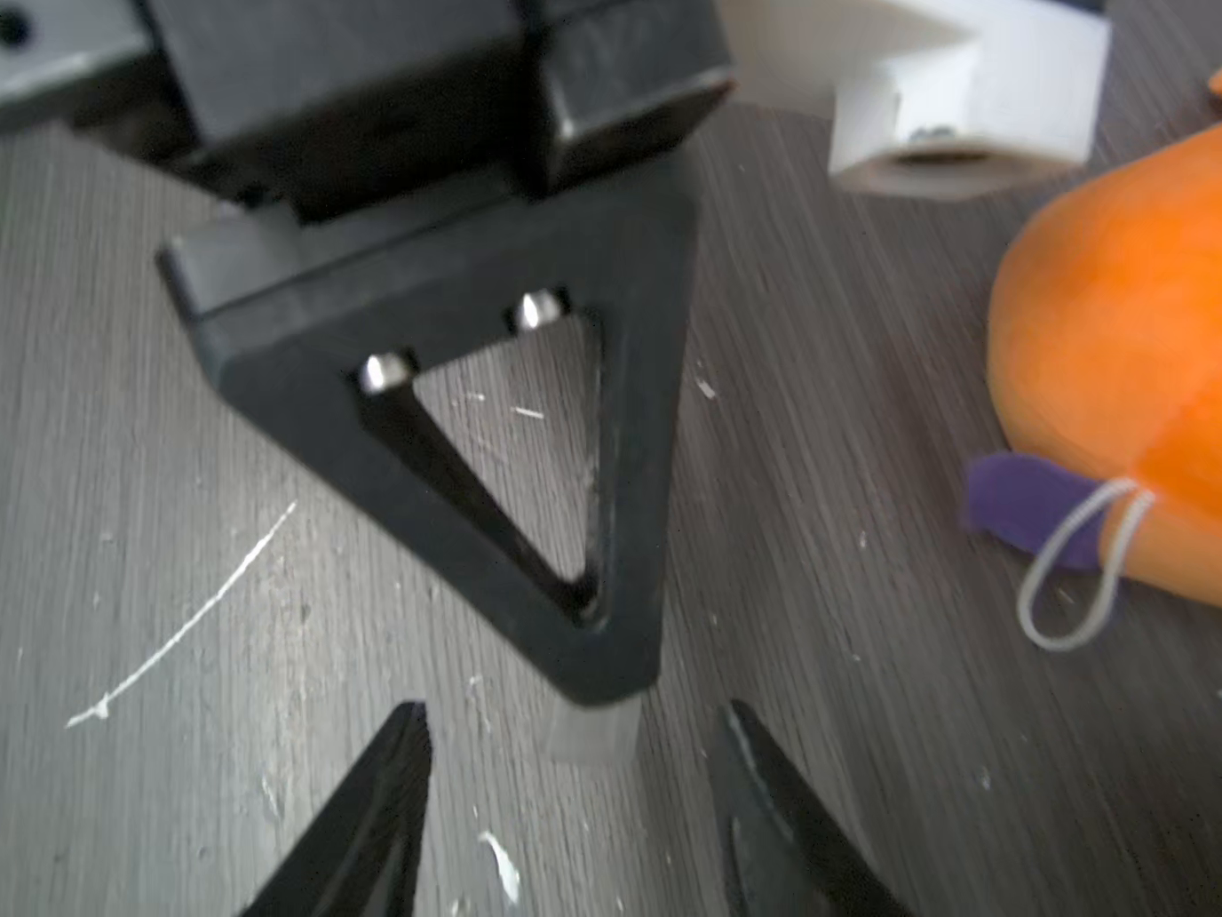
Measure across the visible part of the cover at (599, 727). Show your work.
Real size ≈ 2.3 cm
Edges: (552, 718), (637, 735)
Size in the image = √((637 - 552)² + (735 - 718)²) = 87 px
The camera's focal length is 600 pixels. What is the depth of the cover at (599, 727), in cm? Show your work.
Depth = focal length · real size / size in the image = 600 · 2.3 / 87 = 15.9 cm
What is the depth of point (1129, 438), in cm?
12.2
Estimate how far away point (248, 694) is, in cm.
16.5
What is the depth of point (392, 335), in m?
0.072
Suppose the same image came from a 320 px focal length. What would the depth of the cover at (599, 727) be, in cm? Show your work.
Depth = focal length · real size / size in the image = 320 · 2.3 / 87 = 8.5 cm
